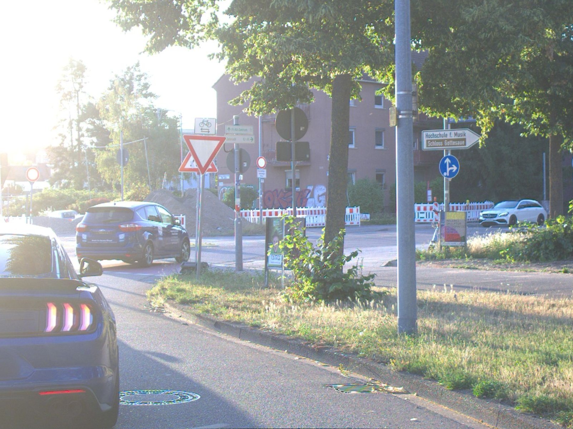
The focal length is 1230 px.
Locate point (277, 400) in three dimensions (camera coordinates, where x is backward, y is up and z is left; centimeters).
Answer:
(-946, -143, 7)

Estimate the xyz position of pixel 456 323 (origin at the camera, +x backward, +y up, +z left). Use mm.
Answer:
(-14094, -1249, -1950)

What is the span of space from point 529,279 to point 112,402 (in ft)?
52.2

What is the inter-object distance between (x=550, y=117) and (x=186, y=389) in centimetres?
2110

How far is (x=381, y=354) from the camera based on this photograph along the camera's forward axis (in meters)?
11.1

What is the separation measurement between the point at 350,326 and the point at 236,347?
1.31 metres

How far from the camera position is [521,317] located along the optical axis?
14.7 metres

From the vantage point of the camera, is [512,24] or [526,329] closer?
[526,329]

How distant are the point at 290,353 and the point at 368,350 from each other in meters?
1.25

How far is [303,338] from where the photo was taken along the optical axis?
12.7 meters

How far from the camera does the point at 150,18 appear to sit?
19.2 m

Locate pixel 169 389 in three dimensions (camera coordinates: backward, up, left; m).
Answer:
(-10.07, -1.43, 0.96)

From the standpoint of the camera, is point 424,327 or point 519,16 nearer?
point 424,327

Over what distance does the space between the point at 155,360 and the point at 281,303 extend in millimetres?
5642

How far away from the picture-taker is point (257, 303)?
17.3m

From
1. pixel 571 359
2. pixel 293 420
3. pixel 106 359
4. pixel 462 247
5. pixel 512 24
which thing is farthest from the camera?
pixel 462 247

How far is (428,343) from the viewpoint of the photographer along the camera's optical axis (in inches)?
464

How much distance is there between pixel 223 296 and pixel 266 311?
2.88 metres

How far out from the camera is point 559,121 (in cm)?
2937

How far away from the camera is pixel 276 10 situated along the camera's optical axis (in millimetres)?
15235

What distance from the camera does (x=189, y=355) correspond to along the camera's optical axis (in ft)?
40.4

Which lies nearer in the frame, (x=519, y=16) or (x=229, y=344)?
(x=229, y=344)

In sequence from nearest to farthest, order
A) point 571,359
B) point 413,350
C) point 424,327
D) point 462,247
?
1. point 571,359
2. point 413,350
3. point 424,327
4. point 462,247
